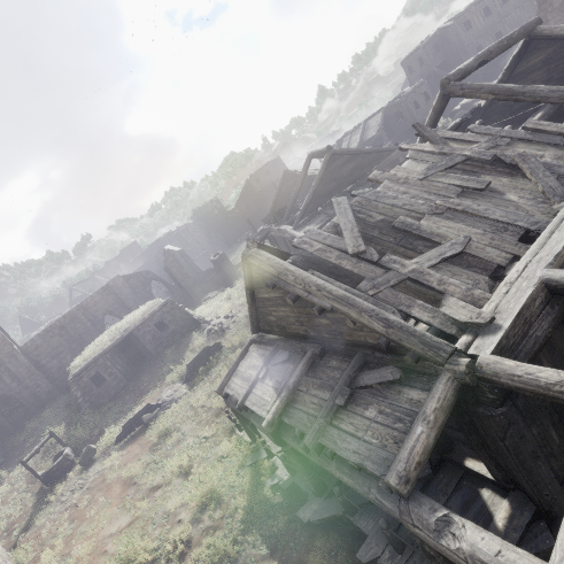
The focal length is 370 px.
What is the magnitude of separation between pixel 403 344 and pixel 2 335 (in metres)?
31.2

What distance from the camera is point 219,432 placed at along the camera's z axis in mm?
15450

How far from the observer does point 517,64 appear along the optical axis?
15.7 meters

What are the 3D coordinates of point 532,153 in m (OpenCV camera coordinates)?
(6.15, -3.11, 9.81)

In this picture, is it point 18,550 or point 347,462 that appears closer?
point 347,462

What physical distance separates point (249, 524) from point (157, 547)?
3535 mm

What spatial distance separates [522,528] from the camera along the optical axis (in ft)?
20.6

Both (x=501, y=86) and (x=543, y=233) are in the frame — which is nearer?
(x=543, y=233)

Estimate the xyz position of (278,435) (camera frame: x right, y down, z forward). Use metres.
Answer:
(-0.10, 4.03, 9.27)

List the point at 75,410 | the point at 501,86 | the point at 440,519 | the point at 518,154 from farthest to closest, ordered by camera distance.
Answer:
the point at 75,410, the point at 501,86, the point at 518,154, the point at 440,519

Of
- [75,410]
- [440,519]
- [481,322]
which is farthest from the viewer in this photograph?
[75,410]

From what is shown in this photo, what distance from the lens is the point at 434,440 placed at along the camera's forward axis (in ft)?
19.1

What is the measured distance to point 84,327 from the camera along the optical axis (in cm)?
3009

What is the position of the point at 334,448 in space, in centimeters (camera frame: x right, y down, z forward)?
(102, 327, 698)

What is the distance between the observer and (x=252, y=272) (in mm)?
9976

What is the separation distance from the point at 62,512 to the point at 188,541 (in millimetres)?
9166

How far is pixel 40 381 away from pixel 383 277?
30053mm

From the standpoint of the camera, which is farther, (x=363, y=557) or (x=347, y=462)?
(x=363, y=557)

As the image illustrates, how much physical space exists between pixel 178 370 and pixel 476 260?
17852mm

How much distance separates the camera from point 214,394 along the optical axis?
18283 mm

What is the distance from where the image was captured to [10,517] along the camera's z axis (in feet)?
54.9

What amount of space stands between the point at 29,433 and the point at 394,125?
141 ft

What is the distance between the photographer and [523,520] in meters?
6.37
